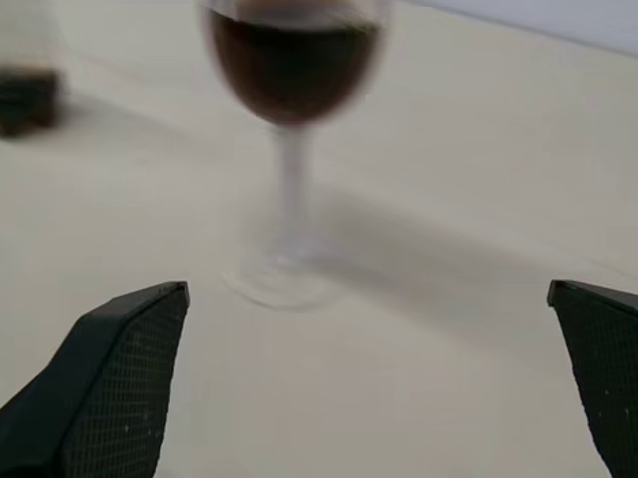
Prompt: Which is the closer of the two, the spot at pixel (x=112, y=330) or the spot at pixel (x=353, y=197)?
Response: The spot at pixel (x=112, y=330), I think.

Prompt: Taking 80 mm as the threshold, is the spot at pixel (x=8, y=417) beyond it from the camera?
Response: no

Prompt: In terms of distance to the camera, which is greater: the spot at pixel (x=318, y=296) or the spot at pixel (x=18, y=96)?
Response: the spot at pixel (x=18, y=96)

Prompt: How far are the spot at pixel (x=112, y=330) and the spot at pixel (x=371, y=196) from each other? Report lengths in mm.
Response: approx 286 mm

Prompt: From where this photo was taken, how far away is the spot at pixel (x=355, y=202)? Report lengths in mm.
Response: It's about 341 mm away.

